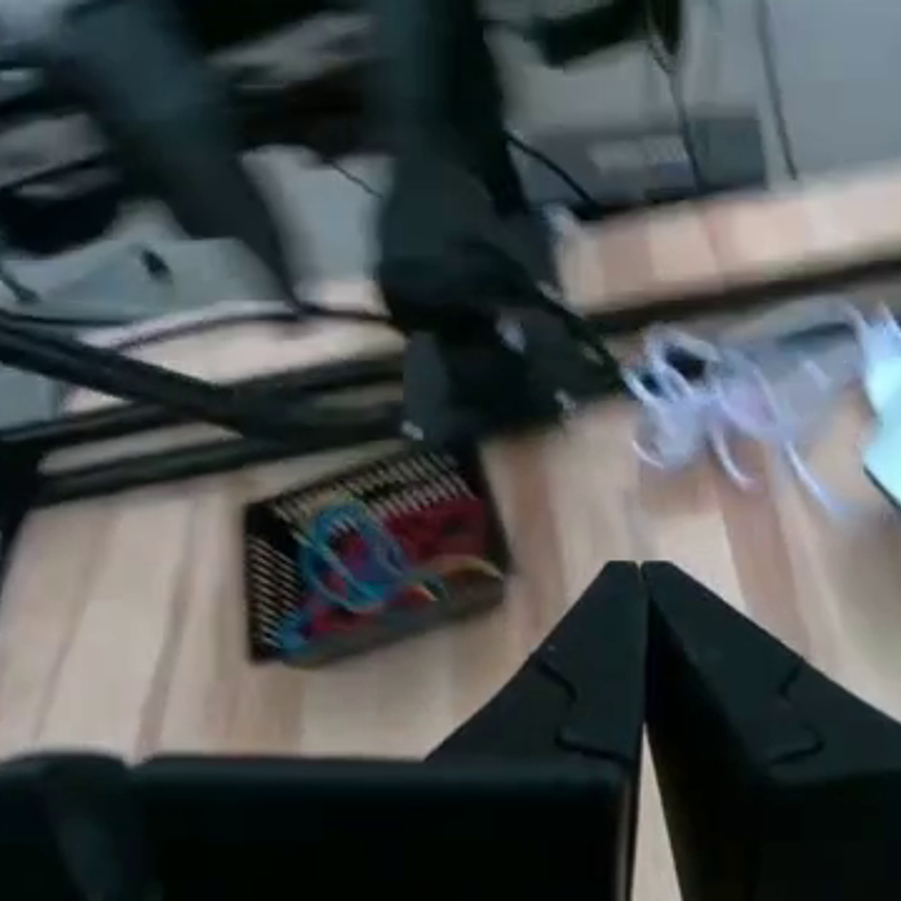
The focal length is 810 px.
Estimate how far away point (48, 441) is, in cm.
61.6
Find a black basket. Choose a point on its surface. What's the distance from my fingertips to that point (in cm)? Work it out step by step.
Where the fingertips would meet: pixel (643, 592), depth ≈ 10.9 cm
Black basket: pixel (421, 489), depth ≈ 53.4 cm
Ahead = object depth − fingertip depth = 53.4 − 10.9 = 42.5 cm
Right of the fingertips ≈ -10.5 cm
Down from the fingertips ≈ 0.5 cm
Distance = √(ahead² + right² + down²) = √(42.5² + (-10.5)² + 0.5²) = 43.8 cm
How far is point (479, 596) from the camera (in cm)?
48.6
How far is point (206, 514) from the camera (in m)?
0.576
